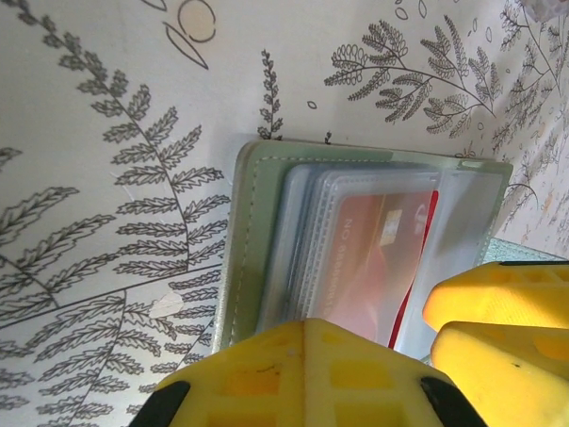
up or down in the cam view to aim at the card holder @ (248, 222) Up.
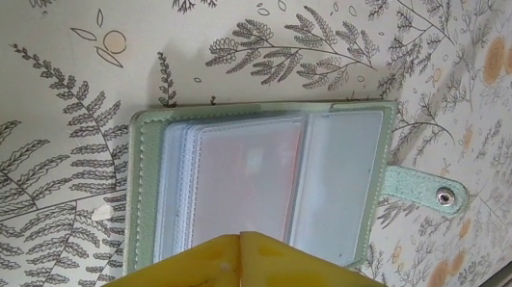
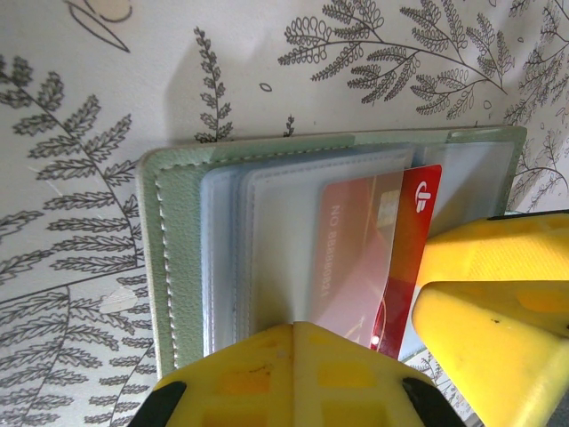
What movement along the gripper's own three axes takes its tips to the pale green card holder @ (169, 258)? 1.1 in left, then 1.2 in up, then 0.2 in back.
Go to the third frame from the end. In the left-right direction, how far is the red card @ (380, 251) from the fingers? 0.9 in right.
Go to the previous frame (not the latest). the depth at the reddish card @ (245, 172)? Roughly 5.9 in.
